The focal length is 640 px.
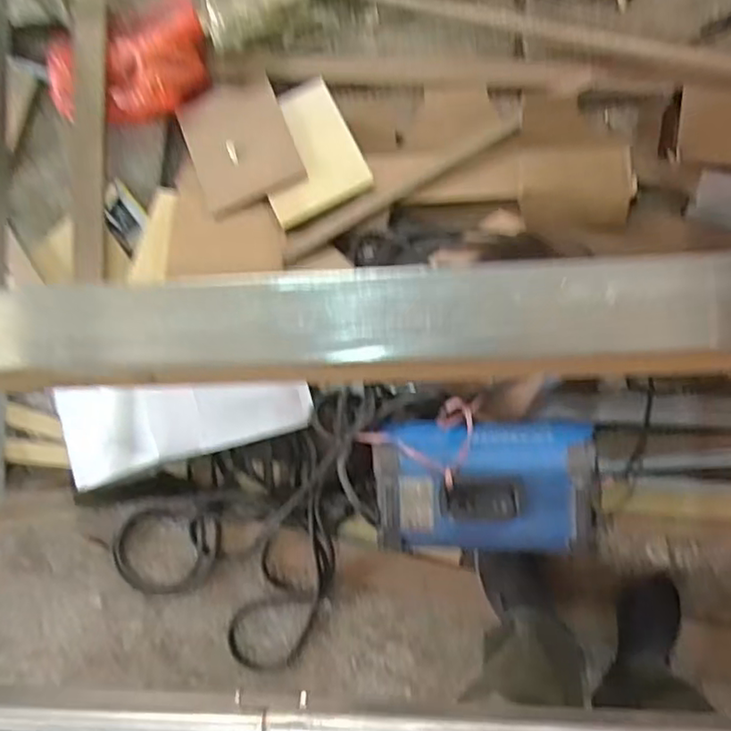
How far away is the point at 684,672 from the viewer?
1194mm

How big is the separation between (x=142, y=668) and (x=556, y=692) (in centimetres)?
85.1

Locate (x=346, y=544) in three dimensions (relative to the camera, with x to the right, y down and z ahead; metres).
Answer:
(-0.037, 0.351, 1.262)

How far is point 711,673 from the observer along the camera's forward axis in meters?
1.180

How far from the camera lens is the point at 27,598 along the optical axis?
1386mm

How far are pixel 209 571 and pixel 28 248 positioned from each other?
75.6 cm

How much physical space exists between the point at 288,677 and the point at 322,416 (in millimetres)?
546

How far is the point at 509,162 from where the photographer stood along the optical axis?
117.1cm

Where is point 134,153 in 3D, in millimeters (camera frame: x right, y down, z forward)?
(-463, -424, 1307)

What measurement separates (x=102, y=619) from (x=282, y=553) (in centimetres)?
42.9

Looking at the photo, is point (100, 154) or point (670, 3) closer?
point (670, 3)

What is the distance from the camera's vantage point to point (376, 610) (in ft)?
4.162

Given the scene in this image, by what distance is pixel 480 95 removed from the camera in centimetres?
120.2

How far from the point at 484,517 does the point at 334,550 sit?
40.3cm

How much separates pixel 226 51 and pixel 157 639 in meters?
1.190

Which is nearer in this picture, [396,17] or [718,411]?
[718,411]

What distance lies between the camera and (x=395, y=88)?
1.242m

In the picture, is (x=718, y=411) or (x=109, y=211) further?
(x=109, y=211)

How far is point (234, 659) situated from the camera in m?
1.299

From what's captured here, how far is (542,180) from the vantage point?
1162mm

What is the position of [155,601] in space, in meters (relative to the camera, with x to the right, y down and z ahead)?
(-0.433, 0.487, 1.331)
